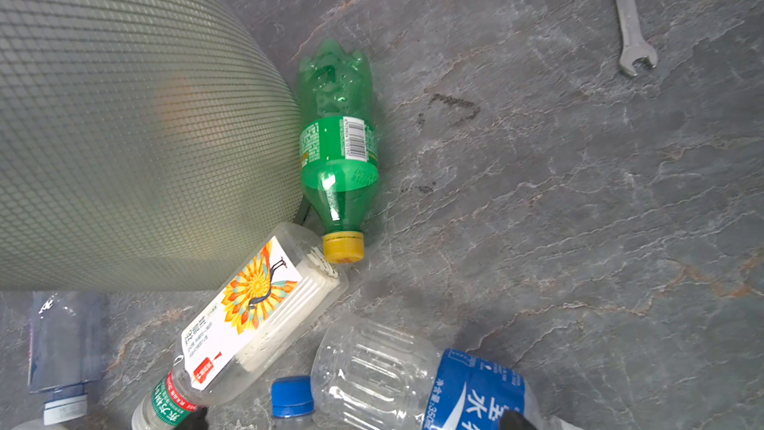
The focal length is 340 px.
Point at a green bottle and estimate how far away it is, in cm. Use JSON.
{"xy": [339, 152], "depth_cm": 24.0}
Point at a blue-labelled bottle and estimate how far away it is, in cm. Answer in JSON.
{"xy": [425, 398], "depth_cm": 19.0}
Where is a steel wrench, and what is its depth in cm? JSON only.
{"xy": [636, 49], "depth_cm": 23.5}
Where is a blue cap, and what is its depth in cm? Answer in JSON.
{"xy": [292, 400], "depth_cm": 23.4}
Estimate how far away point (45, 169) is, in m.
0.133
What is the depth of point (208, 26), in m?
0.188
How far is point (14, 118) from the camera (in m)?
0.117
